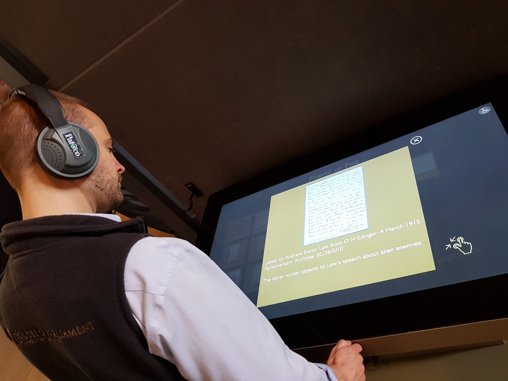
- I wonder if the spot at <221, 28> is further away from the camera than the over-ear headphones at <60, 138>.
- yes
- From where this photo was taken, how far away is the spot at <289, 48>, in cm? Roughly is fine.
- 111 cm
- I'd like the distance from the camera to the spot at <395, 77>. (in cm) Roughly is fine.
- 111 cm
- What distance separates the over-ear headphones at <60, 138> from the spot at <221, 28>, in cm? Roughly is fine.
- 47 cm
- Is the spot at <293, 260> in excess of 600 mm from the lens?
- yes
